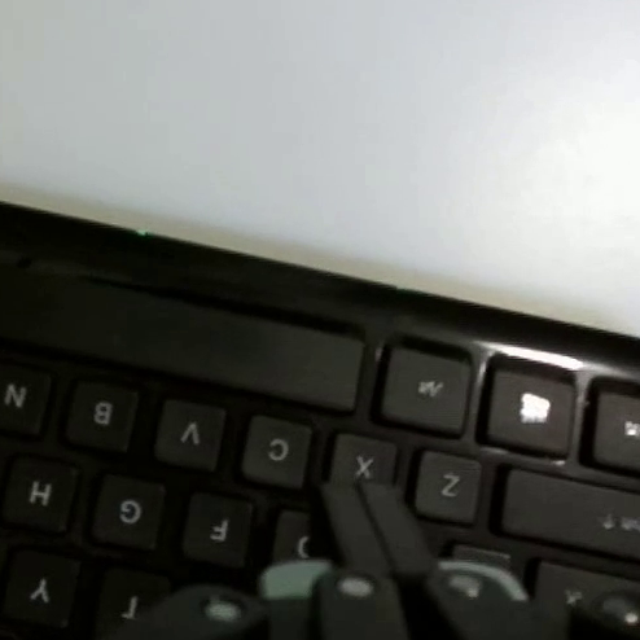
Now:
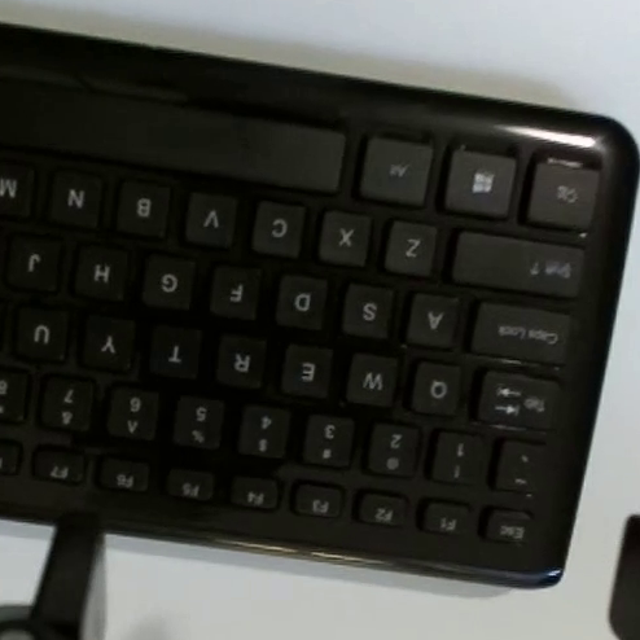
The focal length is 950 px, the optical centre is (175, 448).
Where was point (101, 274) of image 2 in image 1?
[40, 494]
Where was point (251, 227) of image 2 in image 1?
[242, 447]
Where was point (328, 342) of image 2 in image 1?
hidden
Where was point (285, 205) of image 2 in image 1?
[286, 422]
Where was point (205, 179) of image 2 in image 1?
[184, 383]
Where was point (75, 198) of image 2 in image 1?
[14, 396]
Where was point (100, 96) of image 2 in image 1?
[57, 276]
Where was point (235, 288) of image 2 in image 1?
[217, 523]
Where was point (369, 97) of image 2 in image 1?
[390, 303]
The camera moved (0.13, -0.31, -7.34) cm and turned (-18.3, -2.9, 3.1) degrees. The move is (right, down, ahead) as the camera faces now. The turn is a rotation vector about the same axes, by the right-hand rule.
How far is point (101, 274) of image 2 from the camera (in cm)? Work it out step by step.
Match in image 1: (40, 494)
Lens distortion: small
Without the rotation = (40, 494) rotated by (18.3, 2.9, -3.1) degrees = (80, 191)
Shift in y = 191 - 274 = -83 px
Pixels from centre = 191 - 448 = -257 px
Depth = (focal length * move down - pixels from centre * move ahead) / shift = (950 * (-0.31) - (-257) * (-7.34)) / (-83) = (-294.5 - 1886.38) / (-83) = -2180.88 / (-83) = 26.3 cm
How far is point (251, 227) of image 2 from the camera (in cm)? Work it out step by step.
Match in image 1: (242, 447)
Lens distortion: small
Without the rotation = (242, 447) rotated by (18.3, 2.9, -3.1) degrees = (287, 127)
Shift in y = 127 - 227 = -100 px
Pixels from centre = 127 - 448 = -321 px
Depth = (focal length * move down - pixels from centre * move ahead) / shift = (950 * (-0.31) - (-321) * (-7.34)) / (-100) = (-294.5 - 2356.14) / (-100) = -2650.64 / (-100) = 26.5 cm
